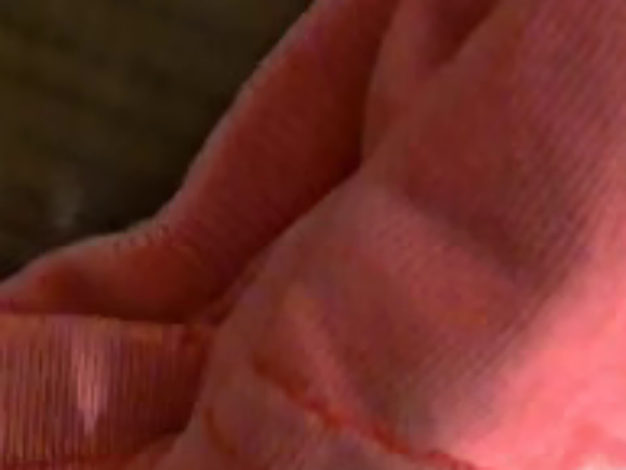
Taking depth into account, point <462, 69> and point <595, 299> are 0.9 in apart.
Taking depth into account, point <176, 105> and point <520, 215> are 1.2 in apart.
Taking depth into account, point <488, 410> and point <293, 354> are 0.7 in apart.
